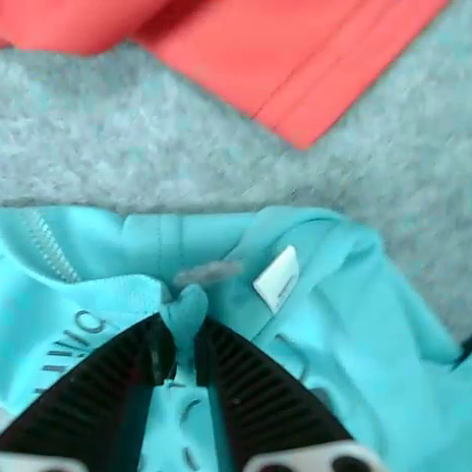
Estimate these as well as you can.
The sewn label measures 1.1 cm across.
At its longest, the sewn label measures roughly 1.6 cm.
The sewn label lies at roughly 14.4 cm from the camera.
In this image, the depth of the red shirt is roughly 13.1 cm.
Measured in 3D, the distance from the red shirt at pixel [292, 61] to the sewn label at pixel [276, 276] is 6.3 cm.
